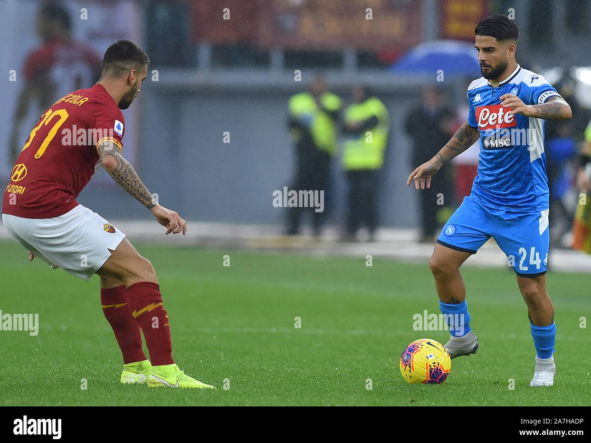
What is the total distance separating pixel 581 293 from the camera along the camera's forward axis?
1022cm

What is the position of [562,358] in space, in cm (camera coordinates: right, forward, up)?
(187, 656, -96)

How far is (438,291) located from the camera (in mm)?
5728

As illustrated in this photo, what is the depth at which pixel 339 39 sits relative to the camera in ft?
60.9

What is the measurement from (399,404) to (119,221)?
1233cm

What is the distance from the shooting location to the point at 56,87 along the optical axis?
60.8 feet

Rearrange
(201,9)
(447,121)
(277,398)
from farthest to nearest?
(201,9)
(447,121)
(277,398)

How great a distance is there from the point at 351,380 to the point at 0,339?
115 inches

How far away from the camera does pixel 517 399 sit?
16.4 feet

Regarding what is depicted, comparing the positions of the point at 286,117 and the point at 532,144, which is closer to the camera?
the point at 532,144

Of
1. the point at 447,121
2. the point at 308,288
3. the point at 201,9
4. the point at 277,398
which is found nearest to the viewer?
the point at 277,398

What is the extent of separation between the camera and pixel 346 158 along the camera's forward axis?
15154 millimetres

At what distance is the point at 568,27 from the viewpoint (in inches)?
580

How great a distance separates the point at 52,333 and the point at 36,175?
2.64m

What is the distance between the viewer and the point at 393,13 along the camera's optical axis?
18230 millimetres

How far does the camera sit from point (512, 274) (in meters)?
11.6

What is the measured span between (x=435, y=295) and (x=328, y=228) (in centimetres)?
700

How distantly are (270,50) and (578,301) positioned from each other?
1076cm

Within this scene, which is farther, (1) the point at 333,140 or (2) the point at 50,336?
(1) the point at 333,140

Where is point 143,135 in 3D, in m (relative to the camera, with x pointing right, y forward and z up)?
(-2.91, 17.90, 1.65)

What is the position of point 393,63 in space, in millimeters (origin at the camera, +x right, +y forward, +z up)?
(1942, 18511, 3121)

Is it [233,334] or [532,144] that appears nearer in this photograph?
[532,144]

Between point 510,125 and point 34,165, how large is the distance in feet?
8.84
